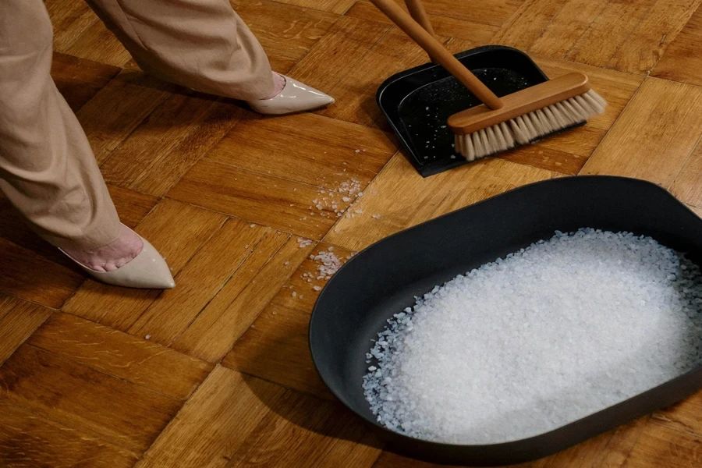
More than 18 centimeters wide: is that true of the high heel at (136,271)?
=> no
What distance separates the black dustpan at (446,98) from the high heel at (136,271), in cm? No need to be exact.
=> 60 centimeters
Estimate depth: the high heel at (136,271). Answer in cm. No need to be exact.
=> 176 centimeters
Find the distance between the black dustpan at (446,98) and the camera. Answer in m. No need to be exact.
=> 1.95 meters
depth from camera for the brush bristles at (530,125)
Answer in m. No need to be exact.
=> 1.82 meters
